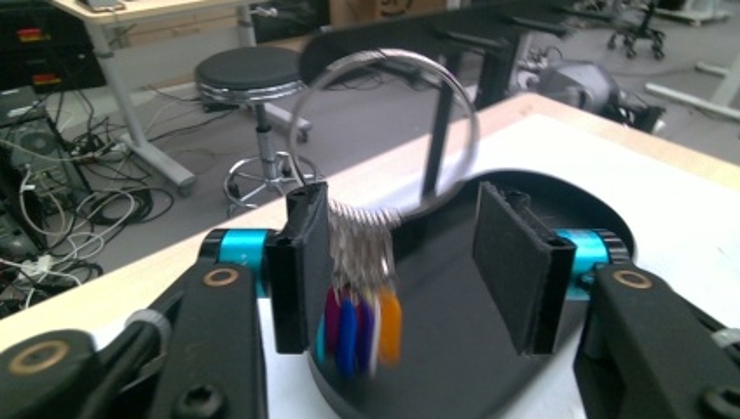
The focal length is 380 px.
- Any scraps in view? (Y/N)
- N
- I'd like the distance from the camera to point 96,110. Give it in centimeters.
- 182.4 cm
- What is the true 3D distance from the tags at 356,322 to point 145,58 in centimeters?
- 159.3 cm
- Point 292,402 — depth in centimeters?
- 23.1 cm
